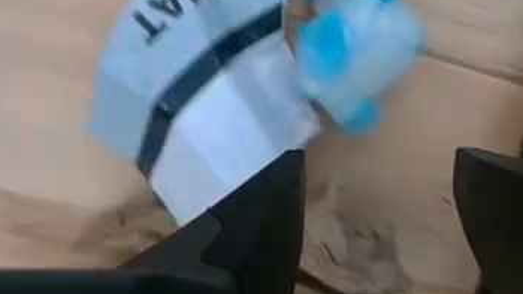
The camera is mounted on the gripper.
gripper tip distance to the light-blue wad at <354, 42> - 0.061 m
